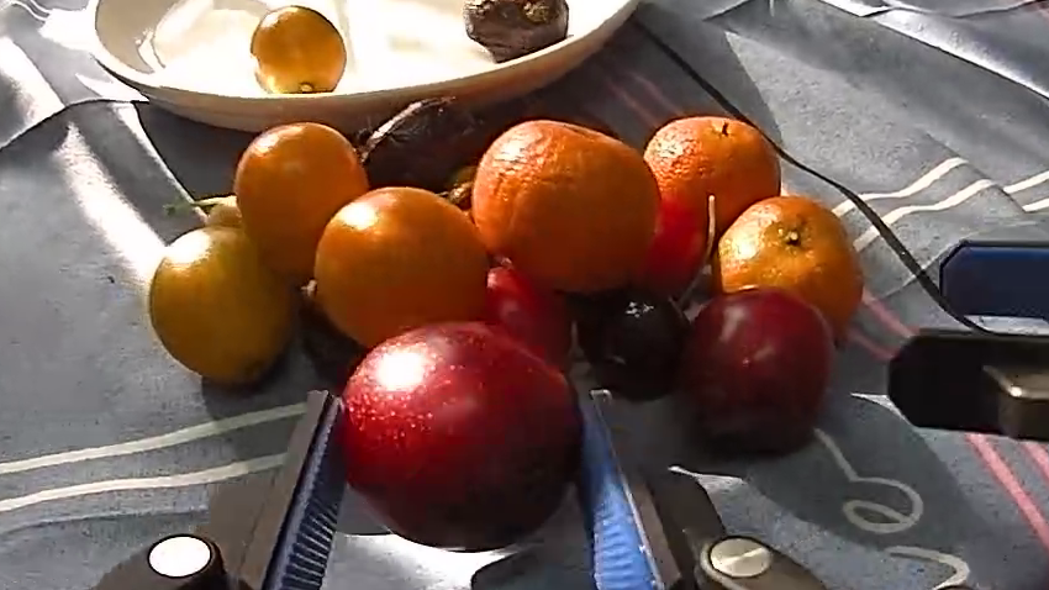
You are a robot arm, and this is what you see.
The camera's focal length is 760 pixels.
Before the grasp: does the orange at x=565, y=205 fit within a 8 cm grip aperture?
Yes.
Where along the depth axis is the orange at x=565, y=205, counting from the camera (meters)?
0.166 m.
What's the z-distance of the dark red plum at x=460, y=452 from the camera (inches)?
4.2 in.
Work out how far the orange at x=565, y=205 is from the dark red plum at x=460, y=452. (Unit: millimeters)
74 mm.
